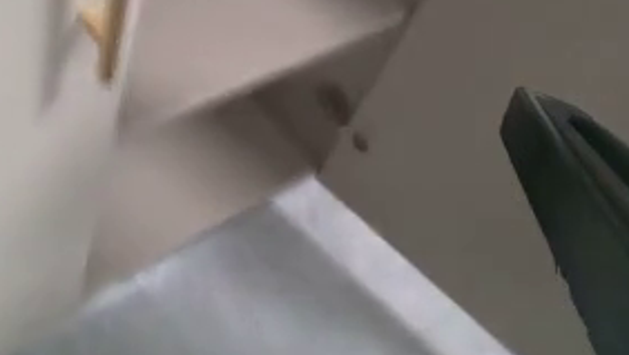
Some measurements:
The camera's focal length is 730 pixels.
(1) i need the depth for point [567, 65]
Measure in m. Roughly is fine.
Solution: 0.72 meters
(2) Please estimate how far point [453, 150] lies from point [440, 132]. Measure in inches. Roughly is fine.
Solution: 1 inch
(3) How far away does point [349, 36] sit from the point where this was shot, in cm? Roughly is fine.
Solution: 75 centimeters
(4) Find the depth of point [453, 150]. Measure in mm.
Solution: 850 millimeters
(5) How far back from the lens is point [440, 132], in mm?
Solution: 847 millimeters
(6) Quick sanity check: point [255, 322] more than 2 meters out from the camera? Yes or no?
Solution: No
